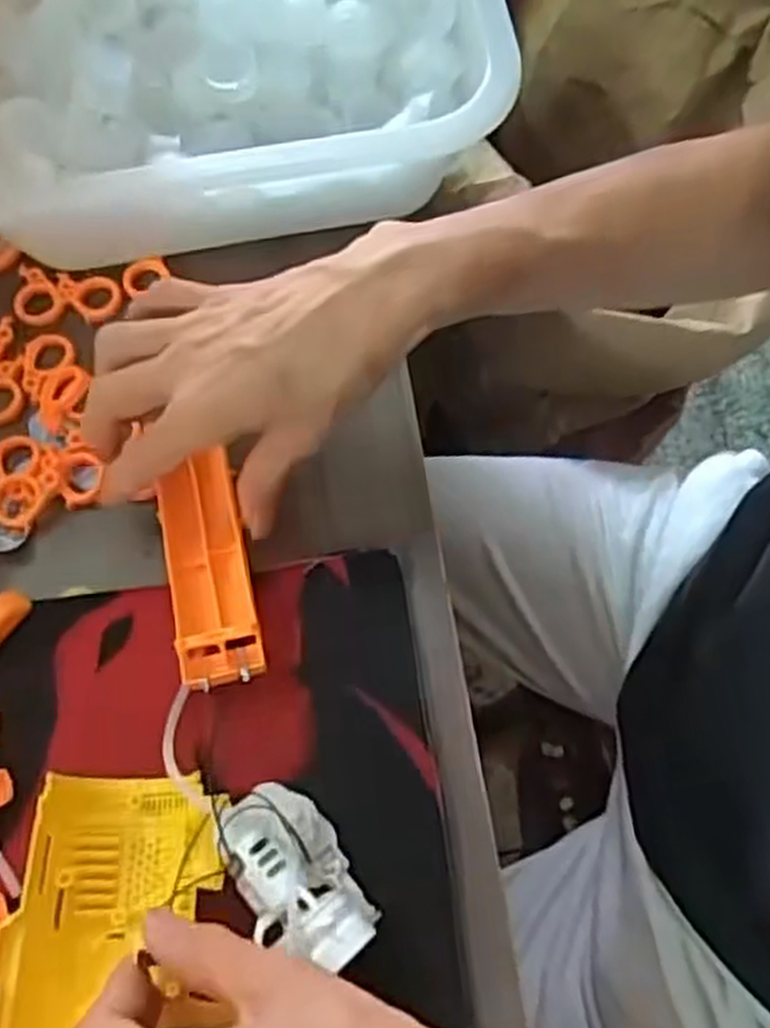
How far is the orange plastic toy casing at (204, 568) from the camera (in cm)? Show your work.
Opposite edges: (186, 460), (225, 684)
Physical size ≈ 9.8 cm
Size in the image = √((225 - 186)² + (684 - 460)²) = 227 px
Focal length ≈ 880 px
Distance from the camera = focal length × physical size / size in the image = 880 × 9.8 / 227 = 38.0 cm
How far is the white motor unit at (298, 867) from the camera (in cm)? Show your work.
Opposite edges: (246, 794), (340, 972)
Physical size ≈ 7.4 cm
Size in the image = √((340 - 246)² + (972 - 794)²) = 201 px
Distance from the camera = focal length × physical size / size in the image = 880 × 7.4 / 201 = 32.4 cm
